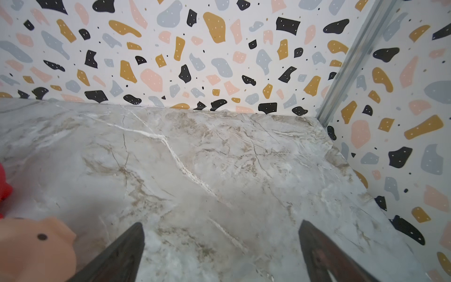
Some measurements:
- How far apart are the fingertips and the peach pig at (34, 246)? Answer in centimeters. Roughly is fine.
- Roughly 16 cm.
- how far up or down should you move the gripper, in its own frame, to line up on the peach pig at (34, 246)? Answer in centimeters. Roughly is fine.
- Down by 5 cm.
